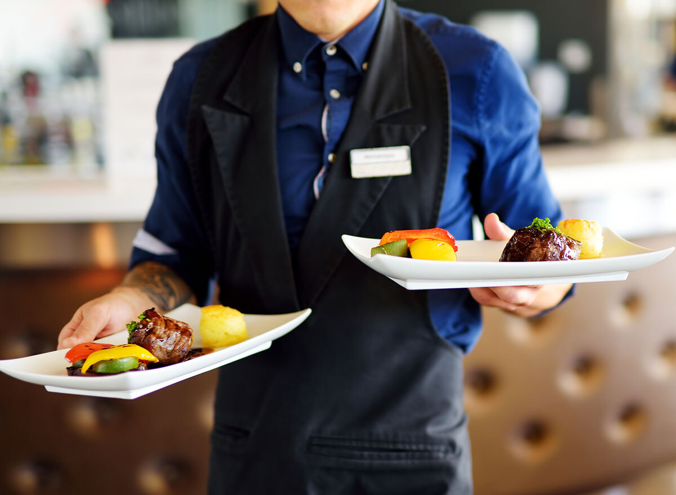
From the grilled steak at pixel column 540, row 246, how far is the yellow bell pepper slice at pixel column 118, row 354? Answer in a sentence. -> The real-world distance between the grilled steak at pixel column 540, row 246 and the yellow bell pepper slice at pixel column 118, row 354 is approximately 459 millimetres.
Guess how far the name tag at pixel column 381, row 161 is from the lens. Answer in a sentence. -> Relative to the camera, the name tag at pixel column 381, row 161 sits at a depth of 1260 millimetres.
Length of the name tag at pixel column 381, row 161 (longest side)? Answer in a sentence. -> The physical length of the name tag at pixel column 381, row 161 comes to roughly 75 millimetres.
Next, the distance between the red bell pepper slice at pixel column 419, row 235 and the name tag at pixel column 381, row 161. Answer in a sentence. -> The distance from the red bell pepper slice at pixel column 419, row 235 to the name tag at pixel column 381, row 161 is 162 millimetres.
Length of the white rectangular plate at pixel column 505, row 273 (longest side)? Answer in a sentence. -> The length of the white rectangular plate at pixel column 505, row 273 is about 321 millimetres.
